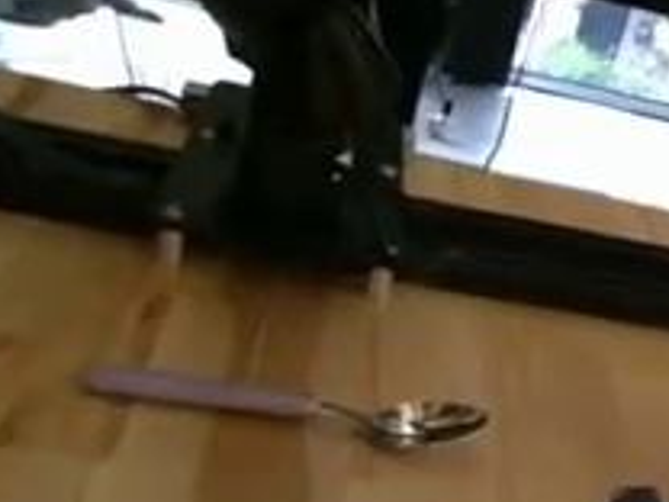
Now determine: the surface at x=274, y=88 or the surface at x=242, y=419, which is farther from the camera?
the surface at x=274, y=88

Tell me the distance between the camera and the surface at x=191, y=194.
approx. 22.7 inches

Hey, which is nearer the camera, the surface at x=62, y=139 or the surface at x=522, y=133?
the surface at x=62, y=139

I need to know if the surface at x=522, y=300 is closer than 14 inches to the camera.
nope

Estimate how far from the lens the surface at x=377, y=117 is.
approx. 21.8 inches

